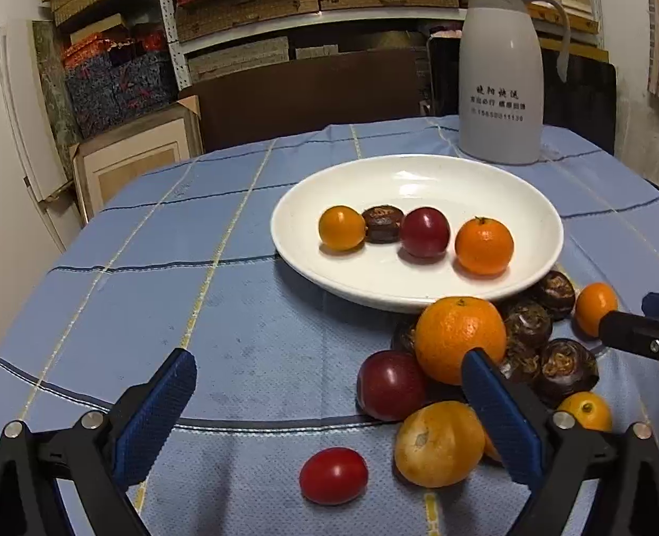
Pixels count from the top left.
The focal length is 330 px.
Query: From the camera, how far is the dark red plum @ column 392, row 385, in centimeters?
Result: Measured from the camera, the dark red plum @ column 392, row 385 is 14.7 centimeters away.
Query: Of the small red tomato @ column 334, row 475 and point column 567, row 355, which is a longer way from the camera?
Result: Of the two, the small red tomato @ column 334, row 475 and point column 567, row 355, the farther is point column 567, row 355.
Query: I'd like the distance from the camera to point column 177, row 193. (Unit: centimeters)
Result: The distance between the lens and point column 177, row 193 is 47.3 centimeters.
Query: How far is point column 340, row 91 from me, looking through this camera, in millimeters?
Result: Looking through the camera, point column 340, row 91 is about 1057 millimeters away.
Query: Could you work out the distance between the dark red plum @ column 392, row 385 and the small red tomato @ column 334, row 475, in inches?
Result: The straight-line distance between the dark red plum @ column 392, row 385 and the small red tomato @ column 334, row 475 is 2.0 inches.
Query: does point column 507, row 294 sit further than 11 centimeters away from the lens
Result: yes
